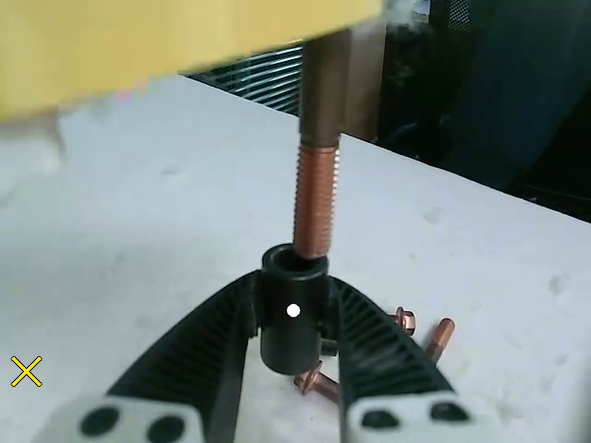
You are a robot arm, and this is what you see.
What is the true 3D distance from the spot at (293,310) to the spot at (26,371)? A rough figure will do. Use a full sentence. The distance from the spot at (293,310) to the spot at (26,371) is 7 in.
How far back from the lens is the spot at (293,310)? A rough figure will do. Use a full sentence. The spot at (293,310) lies at roughly 5 in from the camera.
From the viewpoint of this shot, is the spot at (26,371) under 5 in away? no
